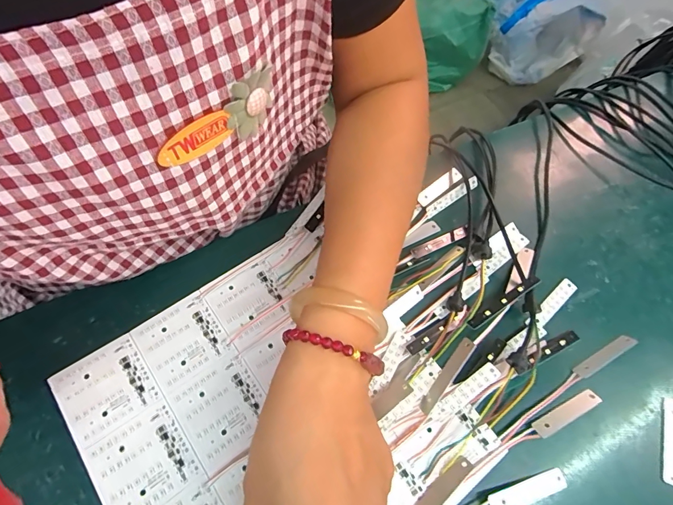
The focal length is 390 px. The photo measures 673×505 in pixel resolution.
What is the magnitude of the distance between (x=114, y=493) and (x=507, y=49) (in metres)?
1.622

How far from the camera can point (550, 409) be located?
0.285 metres

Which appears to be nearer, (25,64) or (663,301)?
(25,64)

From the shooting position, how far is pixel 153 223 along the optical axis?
0.730 feet

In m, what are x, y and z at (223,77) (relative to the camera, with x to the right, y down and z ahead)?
(-0.054, -0.084, 0.186)

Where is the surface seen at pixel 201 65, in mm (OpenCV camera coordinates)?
(-61, -85, 177)

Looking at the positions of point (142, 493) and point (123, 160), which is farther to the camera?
point (142, 493)

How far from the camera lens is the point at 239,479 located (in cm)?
25.5

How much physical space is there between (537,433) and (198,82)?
30.4 cm

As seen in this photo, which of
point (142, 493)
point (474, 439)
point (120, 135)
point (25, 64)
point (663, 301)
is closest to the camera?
point (25, 64)

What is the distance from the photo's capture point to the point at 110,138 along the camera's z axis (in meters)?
0.174

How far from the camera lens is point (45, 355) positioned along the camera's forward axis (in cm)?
27.6

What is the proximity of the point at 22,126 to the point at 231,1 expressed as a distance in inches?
3.94

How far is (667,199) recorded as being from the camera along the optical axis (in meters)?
0.381

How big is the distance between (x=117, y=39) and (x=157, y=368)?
0.701ft

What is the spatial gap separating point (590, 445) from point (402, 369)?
0.145 m

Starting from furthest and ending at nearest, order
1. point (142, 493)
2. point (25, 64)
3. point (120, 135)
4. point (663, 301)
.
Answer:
point (663, 301)
point (142, 493)
point (120, 135)
point (25, 64)

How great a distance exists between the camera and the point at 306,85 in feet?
0.855

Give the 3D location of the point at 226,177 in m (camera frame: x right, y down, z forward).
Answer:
(-0.065, -0.044, 0.231)

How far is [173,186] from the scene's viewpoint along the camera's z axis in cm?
20.6

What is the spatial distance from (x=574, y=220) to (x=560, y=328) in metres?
0.110

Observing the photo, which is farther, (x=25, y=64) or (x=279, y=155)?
(x=279, y=155)

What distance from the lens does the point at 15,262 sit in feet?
0.700
